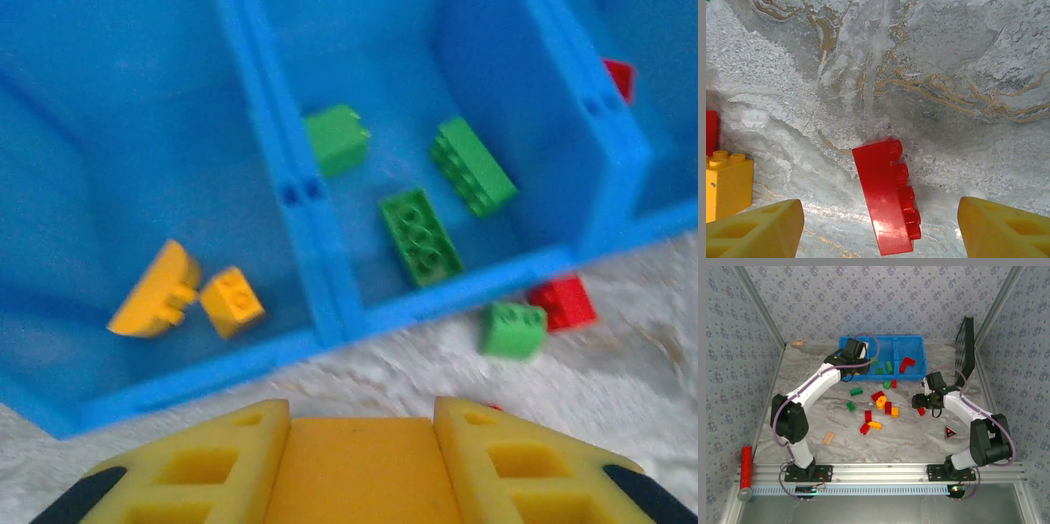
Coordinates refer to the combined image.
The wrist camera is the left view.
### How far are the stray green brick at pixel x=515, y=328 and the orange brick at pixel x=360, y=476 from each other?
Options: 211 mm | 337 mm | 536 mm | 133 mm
211 mm

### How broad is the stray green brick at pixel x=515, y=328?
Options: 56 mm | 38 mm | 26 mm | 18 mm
38 mm

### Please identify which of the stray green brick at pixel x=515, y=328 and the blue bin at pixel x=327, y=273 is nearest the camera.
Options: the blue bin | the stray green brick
the blue bin

